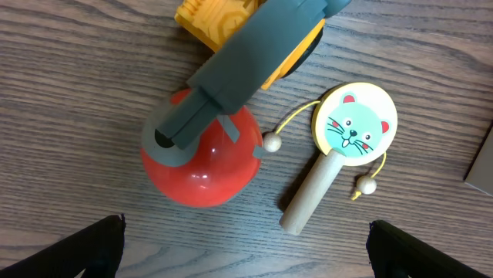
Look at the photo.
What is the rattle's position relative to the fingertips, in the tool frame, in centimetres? Looks like 6.3 cm right, 2.1 cm up and 6.7 cm forward.
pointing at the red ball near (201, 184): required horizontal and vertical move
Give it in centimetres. That's 1.8 cm left and 1.1 cm up.
